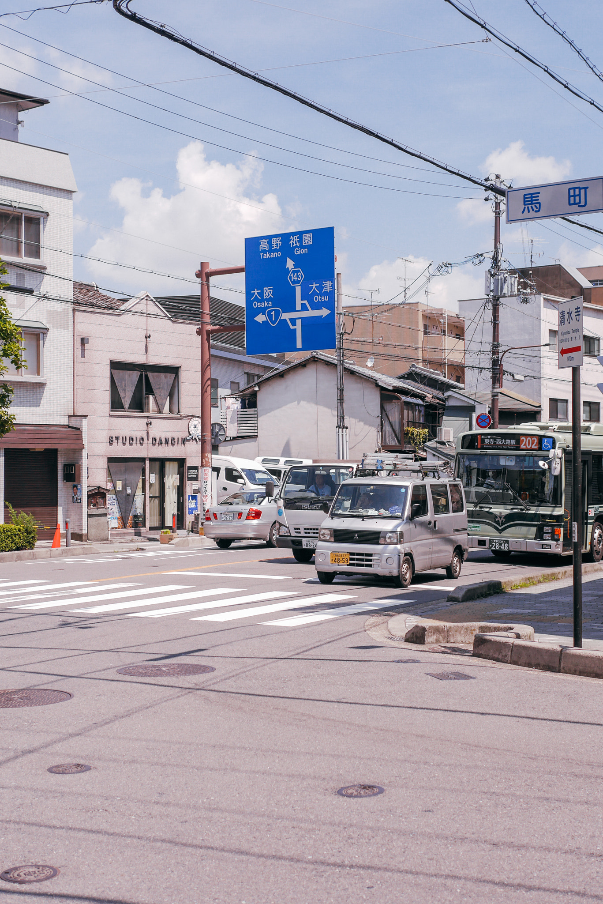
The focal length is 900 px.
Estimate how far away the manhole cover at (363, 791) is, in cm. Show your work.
Opposite edges: (336, 791), (384, 789)
Actual size ~ 27.4 cm
Apparent size = sqrt((384 - 336)**2 + (791 - 789)**2) = 48 px
Distance = focal length * actual size / apparent size = 900 * 27.4 / 48 = 513.8 cm
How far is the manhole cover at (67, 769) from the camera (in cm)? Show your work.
Opposite edges: (47, 770), (91, 767)
Actual size ~ 27.0 cm
Apparent size = sqrt((91 - 47)**2 + (770 - 767)**2) = 44 px
Distance = focal length * actual size / apparent size = 900 * 27.0 / 44 = 552.3 cm
